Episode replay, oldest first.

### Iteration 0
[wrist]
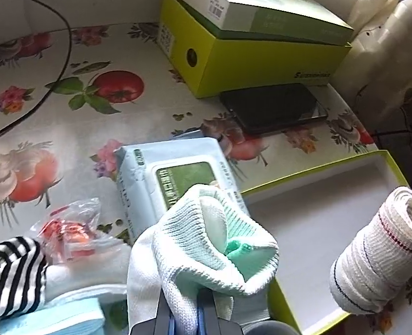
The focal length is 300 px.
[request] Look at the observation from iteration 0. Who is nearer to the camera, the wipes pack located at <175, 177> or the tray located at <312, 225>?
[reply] The wipes pack
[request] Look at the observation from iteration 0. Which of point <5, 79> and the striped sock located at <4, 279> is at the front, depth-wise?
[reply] The striped sock located at <4, 279>

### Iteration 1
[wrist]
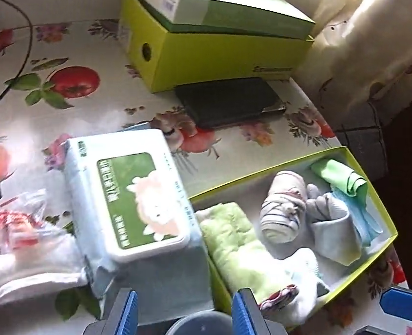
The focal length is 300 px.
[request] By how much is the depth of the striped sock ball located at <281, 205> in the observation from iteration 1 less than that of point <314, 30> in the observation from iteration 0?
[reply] 6.8 centimeters
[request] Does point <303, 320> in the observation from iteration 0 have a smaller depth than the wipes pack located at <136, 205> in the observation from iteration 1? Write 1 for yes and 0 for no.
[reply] 0

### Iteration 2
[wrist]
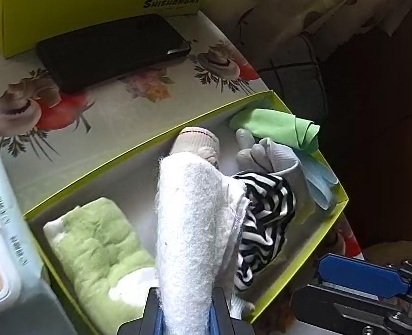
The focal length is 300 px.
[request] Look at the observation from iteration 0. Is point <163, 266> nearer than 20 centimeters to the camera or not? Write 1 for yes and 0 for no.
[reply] 1

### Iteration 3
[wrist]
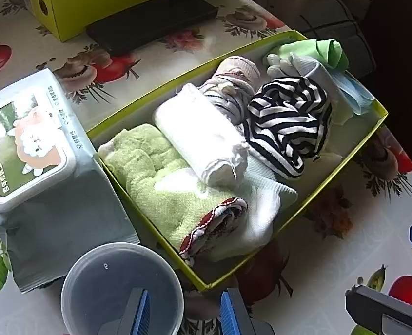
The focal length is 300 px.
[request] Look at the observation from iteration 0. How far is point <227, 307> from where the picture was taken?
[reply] 10.3 centimeters
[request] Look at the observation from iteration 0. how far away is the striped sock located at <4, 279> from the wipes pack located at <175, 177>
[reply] 16.0 centimeters
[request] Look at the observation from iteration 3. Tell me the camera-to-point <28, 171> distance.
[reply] 16.7 centimeters
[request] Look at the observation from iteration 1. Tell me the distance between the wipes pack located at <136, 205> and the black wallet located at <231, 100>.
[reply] 24.9 centimeters
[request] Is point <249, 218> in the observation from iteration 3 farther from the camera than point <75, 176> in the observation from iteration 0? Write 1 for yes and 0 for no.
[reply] 0
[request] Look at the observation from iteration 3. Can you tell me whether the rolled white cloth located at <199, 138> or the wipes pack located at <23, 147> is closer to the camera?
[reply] The wipes pack
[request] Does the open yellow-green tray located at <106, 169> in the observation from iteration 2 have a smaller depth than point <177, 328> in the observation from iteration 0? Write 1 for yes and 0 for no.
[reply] 0
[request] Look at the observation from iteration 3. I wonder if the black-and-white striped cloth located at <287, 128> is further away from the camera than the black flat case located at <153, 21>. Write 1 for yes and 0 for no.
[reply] 0
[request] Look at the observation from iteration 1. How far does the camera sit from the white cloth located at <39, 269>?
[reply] 20.6 centimeters
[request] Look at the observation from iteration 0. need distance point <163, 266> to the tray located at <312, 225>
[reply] 26.1 centimeters
